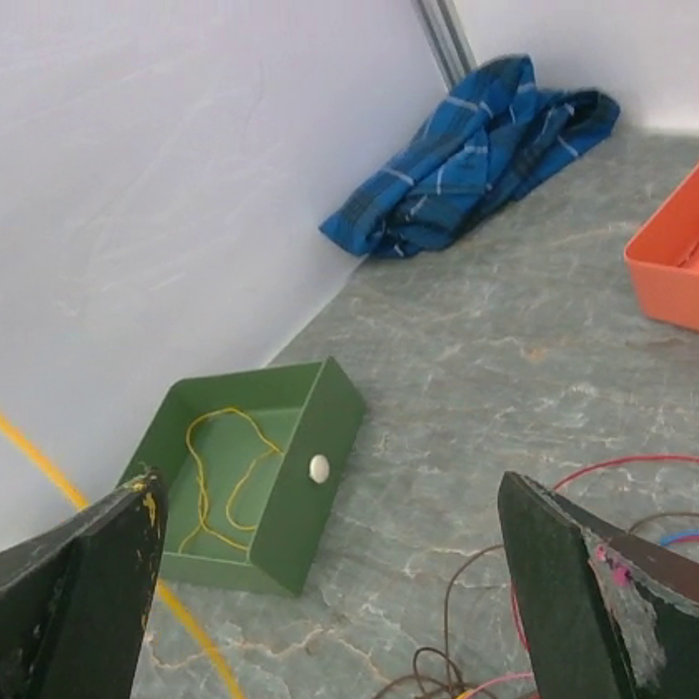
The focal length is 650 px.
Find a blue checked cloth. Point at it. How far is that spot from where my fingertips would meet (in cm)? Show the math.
Where the fingertips would meet: at (333, 491), depth ≈ 14.9 cm
Blue checked cloth: at (501, 133), depth ≈ 63.2 cm
Forward = object depth - fingertip depth = 63.2 - 14.9 = 48.3 cm
Right of the fingertips ≈ 15.8 cm
Down from the fingertips ≈ -28.1 cm
Total distance = √(forward² + right² + down²) = √(48.3² + 15.8² + (-28.1)²) = 58.1 cm
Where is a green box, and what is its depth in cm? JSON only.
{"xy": [313, 408], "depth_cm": 50.9}
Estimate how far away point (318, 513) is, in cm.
50.5
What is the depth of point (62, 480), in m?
0.69
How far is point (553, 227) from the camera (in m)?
0.60
